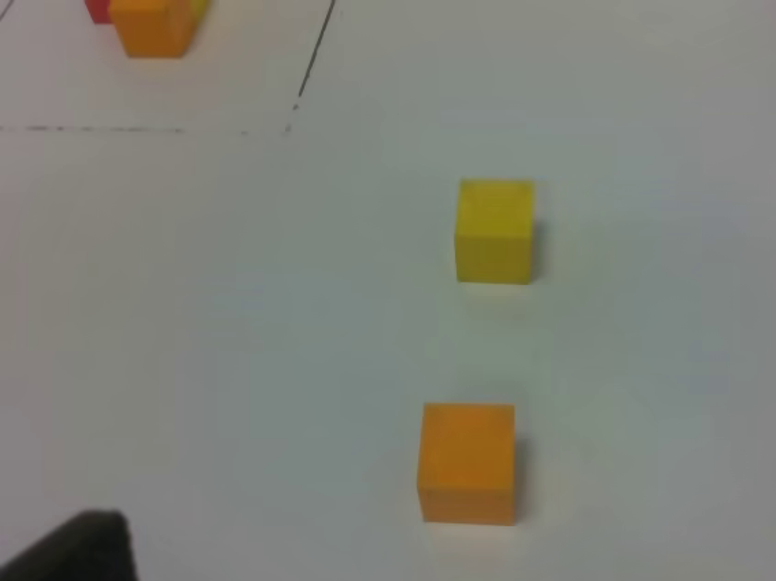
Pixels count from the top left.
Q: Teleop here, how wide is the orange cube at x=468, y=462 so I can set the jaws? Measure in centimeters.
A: Roughly 4.1 centimeters.
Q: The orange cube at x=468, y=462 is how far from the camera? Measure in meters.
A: About 0.350 meters.
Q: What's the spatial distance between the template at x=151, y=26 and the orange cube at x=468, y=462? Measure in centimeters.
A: ~40.0 centimeters
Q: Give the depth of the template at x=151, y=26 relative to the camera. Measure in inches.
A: Depth: 22.4 inches.
